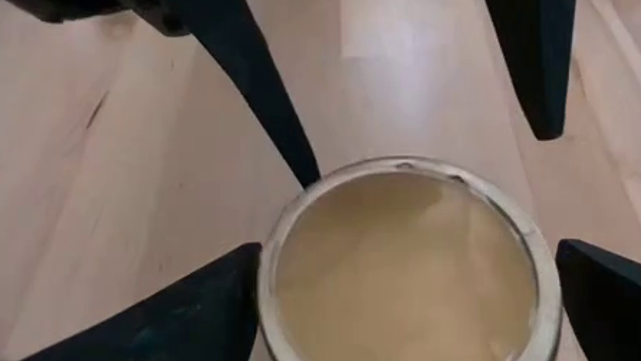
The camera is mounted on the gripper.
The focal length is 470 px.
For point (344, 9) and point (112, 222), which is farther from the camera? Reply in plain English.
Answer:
My answer is point (344, 9).
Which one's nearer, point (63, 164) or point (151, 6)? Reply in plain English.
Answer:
Point (151, 6) is nearer.
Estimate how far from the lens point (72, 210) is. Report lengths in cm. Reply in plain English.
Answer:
24 centimetres, roughly.
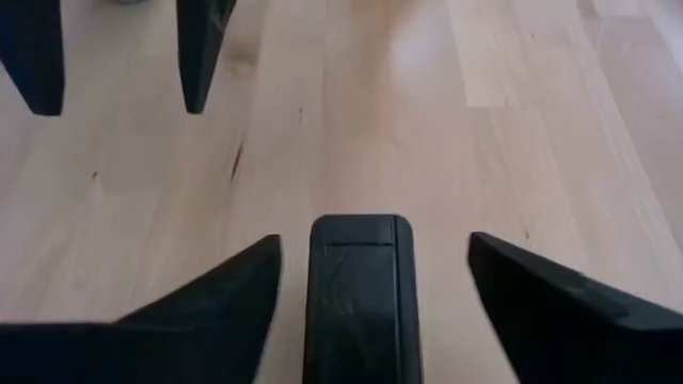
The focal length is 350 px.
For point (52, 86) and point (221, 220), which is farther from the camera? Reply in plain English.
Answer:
My answer is point (221, 220).
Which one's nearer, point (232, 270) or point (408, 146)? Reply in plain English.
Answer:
Point (232, 270) is nearer.
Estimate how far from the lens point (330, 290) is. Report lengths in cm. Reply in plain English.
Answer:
10 centimetres, roughly.
